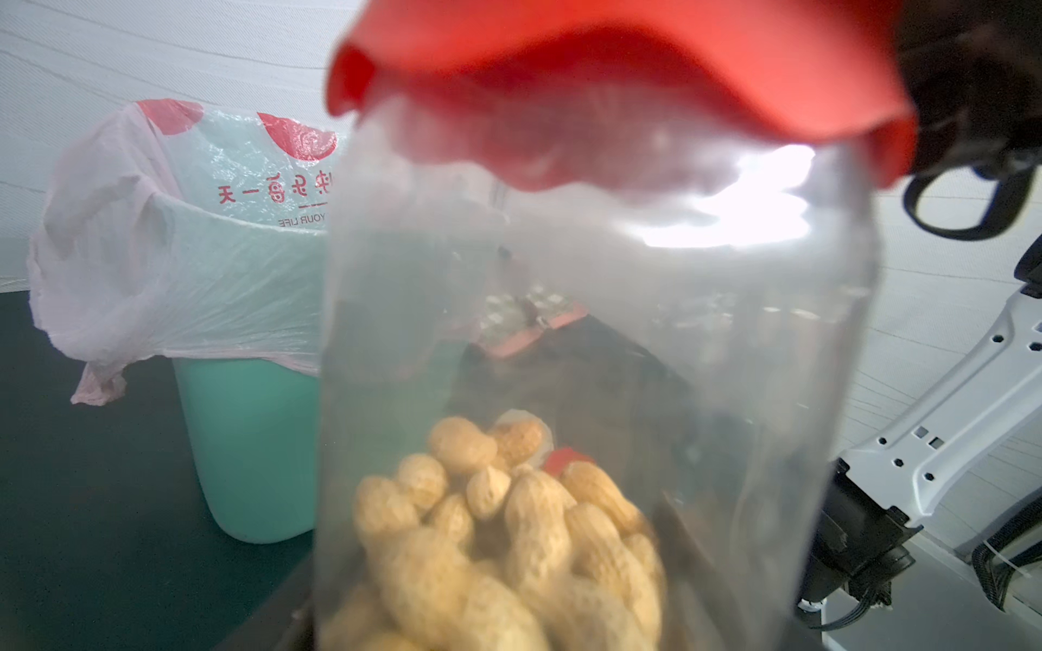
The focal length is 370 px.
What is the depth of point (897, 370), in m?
0.558
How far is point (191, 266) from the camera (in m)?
0.153
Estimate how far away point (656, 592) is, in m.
0.068
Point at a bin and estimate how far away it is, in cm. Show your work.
Location: (254, 451)
Endpoints: (191, 451), (317, 452)
Span in pixels = √((317 - 191)² + (452 - 451)²) = 126 px
Actual span ≈ 8.1 cm
Depth = focal length · actual span / span in pixels = 370 · 8.1 / 126 = 23.8 cm
